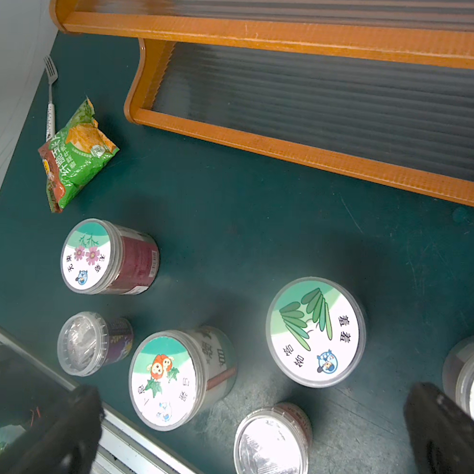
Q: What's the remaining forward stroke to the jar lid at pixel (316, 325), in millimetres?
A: 148
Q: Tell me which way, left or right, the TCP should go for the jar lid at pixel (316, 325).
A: right
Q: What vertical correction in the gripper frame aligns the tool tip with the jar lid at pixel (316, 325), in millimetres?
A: down: 108
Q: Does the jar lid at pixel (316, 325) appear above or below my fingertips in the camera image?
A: above
